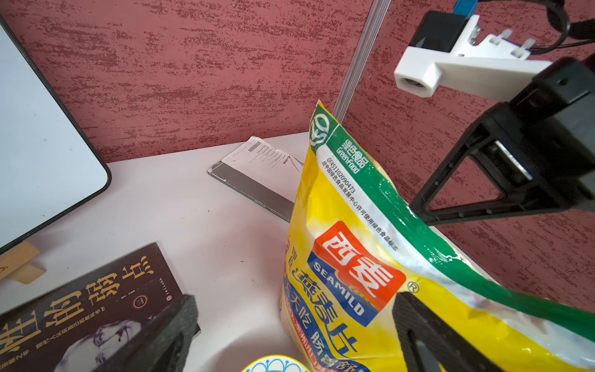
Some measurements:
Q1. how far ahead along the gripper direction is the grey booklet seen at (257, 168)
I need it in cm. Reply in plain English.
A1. Estimated 41.0 centimeters.

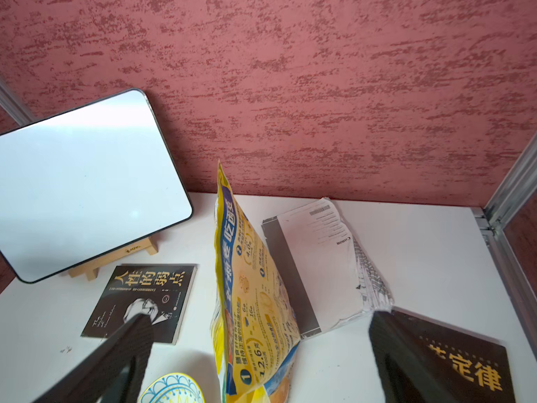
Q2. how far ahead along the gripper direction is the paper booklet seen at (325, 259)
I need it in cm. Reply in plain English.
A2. Estimated 31.7 centimeters.

